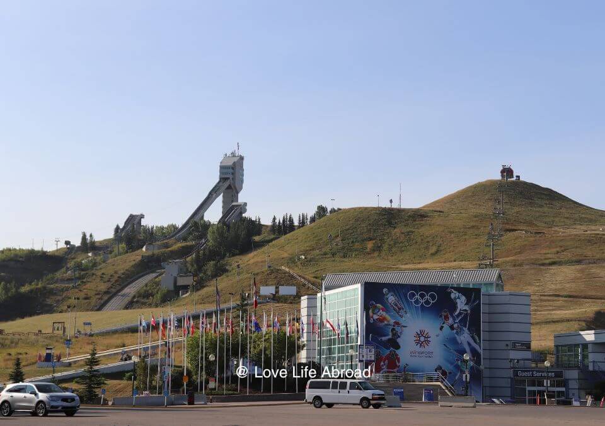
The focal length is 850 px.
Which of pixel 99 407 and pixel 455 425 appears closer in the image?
pixel 455 425

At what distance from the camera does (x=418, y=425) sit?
37.2 metres

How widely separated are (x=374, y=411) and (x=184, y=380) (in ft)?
76.4

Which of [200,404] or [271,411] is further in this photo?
[200,404]

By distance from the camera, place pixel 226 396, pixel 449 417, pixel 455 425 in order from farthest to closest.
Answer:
pixel 226 396, pixel 449 417, pixel 455 425

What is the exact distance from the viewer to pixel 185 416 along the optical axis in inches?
1673

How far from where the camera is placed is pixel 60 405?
4238 centimetres

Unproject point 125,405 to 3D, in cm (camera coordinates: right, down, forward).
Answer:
(-1253, 1362, 6003)

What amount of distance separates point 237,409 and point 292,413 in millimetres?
6643

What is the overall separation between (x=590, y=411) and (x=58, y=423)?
3689cm

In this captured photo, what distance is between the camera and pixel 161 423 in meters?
36.5

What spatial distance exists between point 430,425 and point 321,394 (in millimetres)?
20905

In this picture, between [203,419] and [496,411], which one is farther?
[496,411]

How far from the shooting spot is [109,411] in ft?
163

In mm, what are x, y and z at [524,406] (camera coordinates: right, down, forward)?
(18247, 15892, 69562)

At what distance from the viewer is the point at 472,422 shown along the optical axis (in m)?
40.0

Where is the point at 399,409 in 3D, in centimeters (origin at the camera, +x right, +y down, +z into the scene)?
(627, 1275, 5491)

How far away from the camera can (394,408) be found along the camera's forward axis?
5800cm

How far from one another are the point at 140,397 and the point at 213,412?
46.9 ft

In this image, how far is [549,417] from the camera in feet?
155

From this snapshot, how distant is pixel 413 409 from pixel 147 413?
19194 millimetres

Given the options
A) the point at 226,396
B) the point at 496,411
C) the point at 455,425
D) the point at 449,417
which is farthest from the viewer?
the point at 226,396

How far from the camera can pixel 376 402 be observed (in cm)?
5500
